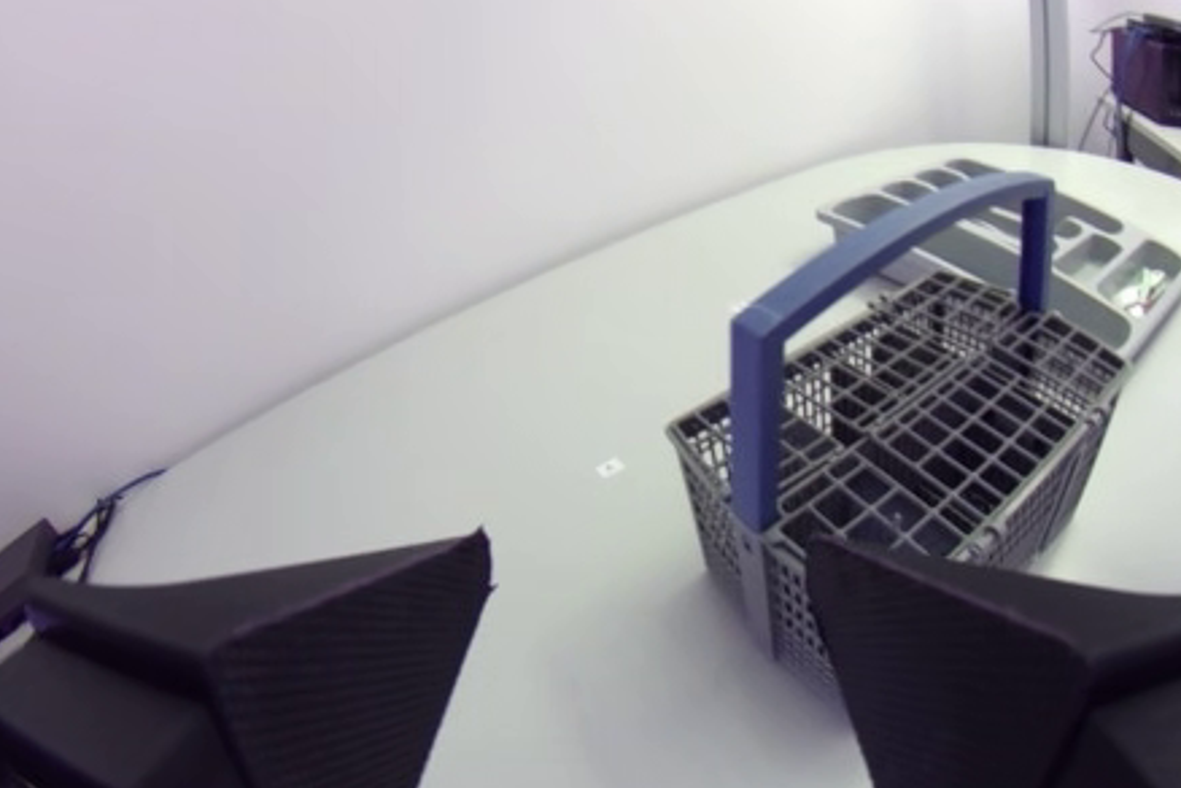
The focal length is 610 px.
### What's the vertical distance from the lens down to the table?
31.1 cm.

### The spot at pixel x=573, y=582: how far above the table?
0.0 cm.

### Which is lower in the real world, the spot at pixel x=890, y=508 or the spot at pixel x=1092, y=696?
The spot at pixel x=890, y=508.

